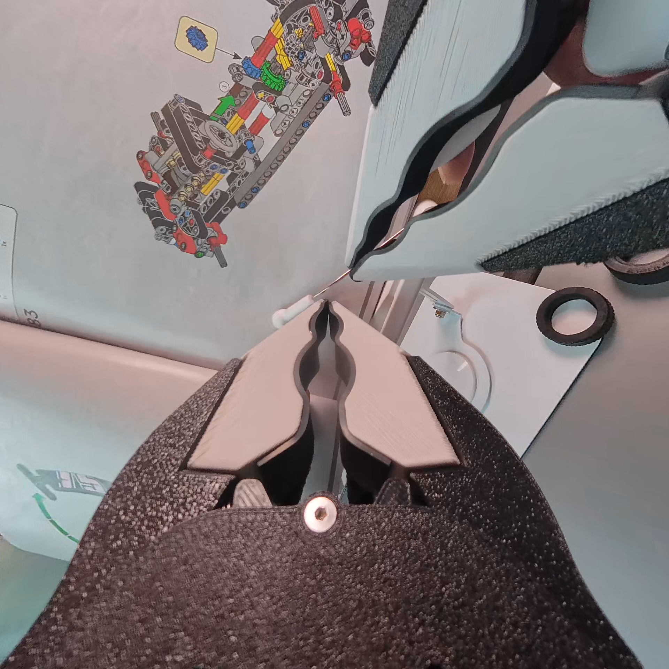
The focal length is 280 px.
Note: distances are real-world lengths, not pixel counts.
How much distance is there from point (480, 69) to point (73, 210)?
17.0 cm

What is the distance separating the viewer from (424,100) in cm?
7.3

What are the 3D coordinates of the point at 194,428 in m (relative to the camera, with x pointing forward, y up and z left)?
(0.072, -0.024, 0.036)

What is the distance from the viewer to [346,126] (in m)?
0.140

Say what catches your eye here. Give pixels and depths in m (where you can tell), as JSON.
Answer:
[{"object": "instruction booklet", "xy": [108, 108], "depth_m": 0.129}, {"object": "white-capped pin", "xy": [289, 314]}]

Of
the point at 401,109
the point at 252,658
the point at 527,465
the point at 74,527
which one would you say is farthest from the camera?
the point at 527,465

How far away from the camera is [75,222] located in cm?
13.3

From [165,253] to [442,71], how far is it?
0.134 m

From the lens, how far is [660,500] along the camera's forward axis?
0.538 ft

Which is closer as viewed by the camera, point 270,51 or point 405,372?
point 405,372

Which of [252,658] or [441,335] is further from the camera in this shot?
[441,335]

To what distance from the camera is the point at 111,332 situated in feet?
0.467

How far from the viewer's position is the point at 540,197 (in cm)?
6.5

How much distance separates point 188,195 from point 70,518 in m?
0.195

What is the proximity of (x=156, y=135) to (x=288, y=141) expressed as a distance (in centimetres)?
6.2

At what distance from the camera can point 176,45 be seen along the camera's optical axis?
0.129 metres

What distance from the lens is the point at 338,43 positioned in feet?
0.440

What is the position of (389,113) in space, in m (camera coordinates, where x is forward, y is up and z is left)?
(0.081, 0.064, -0.016)
